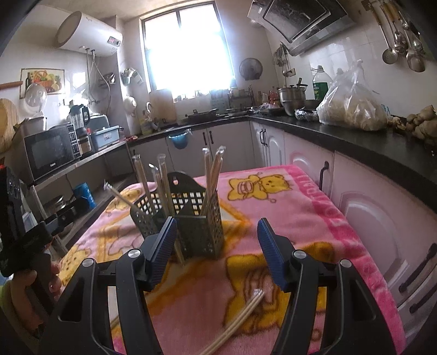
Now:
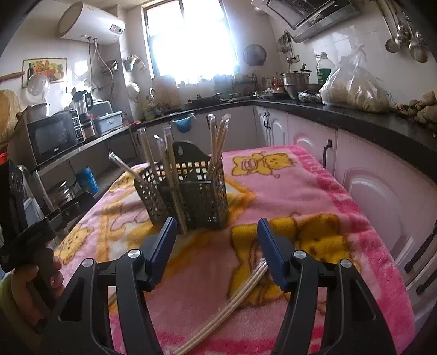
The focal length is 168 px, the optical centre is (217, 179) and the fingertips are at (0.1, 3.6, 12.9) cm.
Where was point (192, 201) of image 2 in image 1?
[188, 233]
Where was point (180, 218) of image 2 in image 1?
[176, 248]
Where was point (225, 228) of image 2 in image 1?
[221, 258]
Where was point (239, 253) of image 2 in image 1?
[234, 283]
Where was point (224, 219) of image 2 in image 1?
[220, 248]
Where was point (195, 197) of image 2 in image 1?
[191, 230]
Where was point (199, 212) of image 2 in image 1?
[195, 243]
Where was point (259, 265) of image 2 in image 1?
[253, 295]
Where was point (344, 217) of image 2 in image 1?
[338, 244]
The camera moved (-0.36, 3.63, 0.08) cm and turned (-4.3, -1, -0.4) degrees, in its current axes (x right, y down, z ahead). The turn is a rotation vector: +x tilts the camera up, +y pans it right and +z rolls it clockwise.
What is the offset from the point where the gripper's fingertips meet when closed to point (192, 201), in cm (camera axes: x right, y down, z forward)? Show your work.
Match in image 1: (188, 233)
Lens distortion: too large to triangulate
Depth ≈ 29.8 cm
Right of the camera = (x - centre x) * depth / focal length = (192 - 217) * 29.8 / 168 = -4.4 cm
Down from the camera = (y - centre y) * depth / focal length = (201 - 179) * 29.8 / 168 = 3.9 cm
From the fingertips = (right, down, depth) - fingertips = (-4.4, 3.9, 29.8) - (0.1, 3.6, 12.9) = (-4.5, 0.3, 16.9) cm
Would closing now pinch that exact spot? no
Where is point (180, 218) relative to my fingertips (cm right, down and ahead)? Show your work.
Match in image 1: (176, 248)
Lens distortion: too large to triangulate
Depth ≈ 31.8 cm
Right of the camera ≈ -7.1 cm
Down from the camera ≈ 7.7 cm
From the fingertips = (right, down, depth) - fingertips = (-7.1, 7.7, 31.8) - (0.1, 3.6, 12.9) = (-7.2, 4.1, 18.9) cm
Would closing now pinch that exact spot? no
